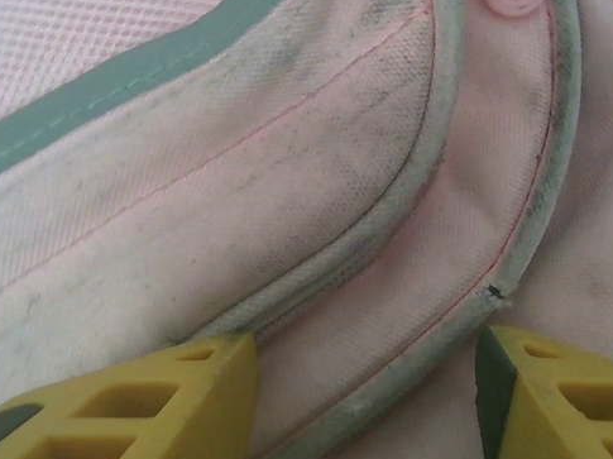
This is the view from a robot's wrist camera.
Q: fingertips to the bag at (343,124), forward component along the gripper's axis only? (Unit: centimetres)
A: 1.2 cm.
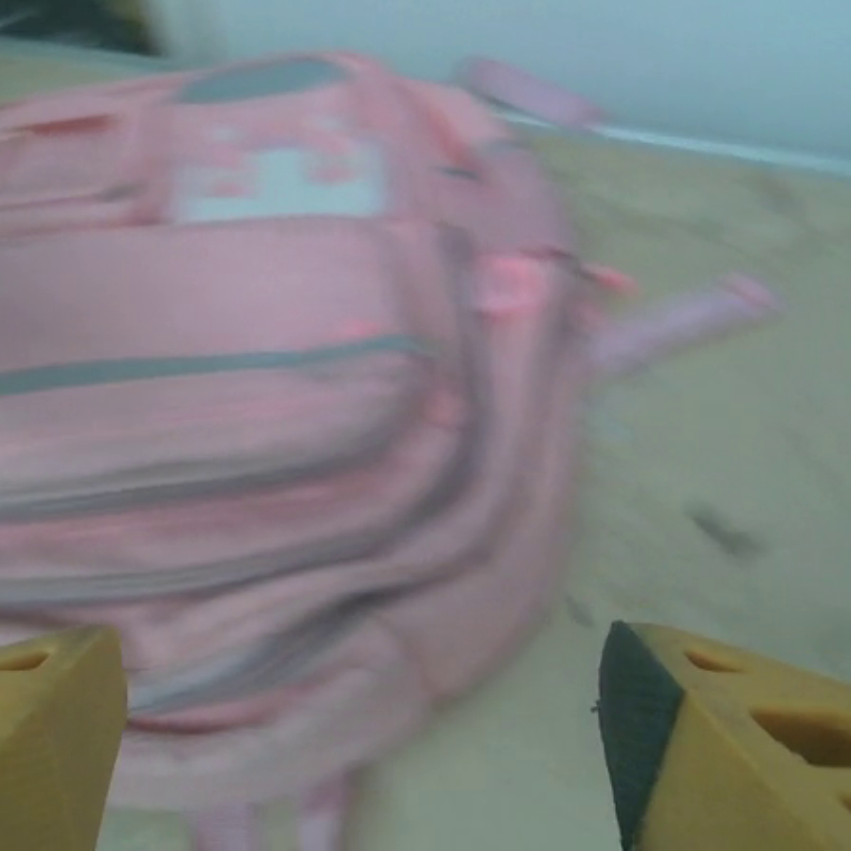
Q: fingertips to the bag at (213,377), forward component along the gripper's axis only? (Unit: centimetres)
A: 19.7 cm.
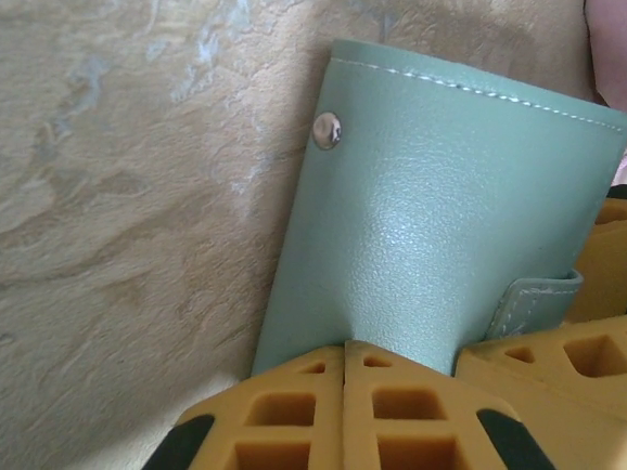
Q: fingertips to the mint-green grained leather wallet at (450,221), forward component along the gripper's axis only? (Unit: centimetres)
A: 0.6 cm.
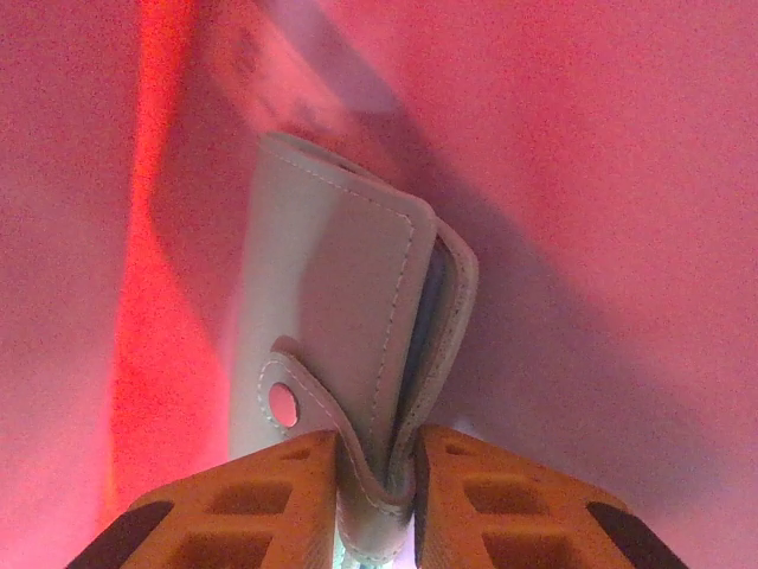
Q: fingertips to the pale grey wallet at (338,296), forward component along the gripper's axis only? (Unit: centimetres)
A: 0.8 cm.
